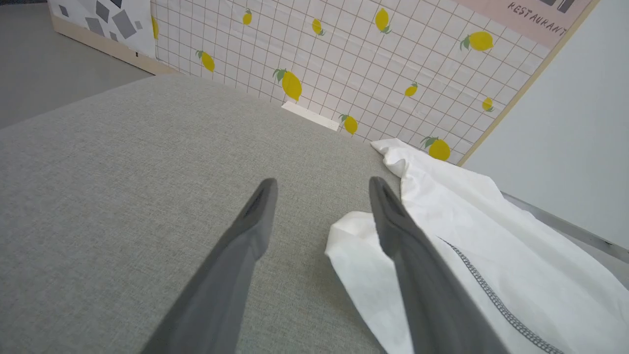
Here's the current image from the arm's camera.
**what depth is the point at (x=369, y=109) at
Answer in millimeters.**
About 868 mm.

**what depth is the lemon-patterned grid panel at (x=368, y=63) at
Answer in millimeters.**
About 783 mm.

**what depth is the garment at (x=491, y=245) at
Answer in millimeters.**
About 289 mm.

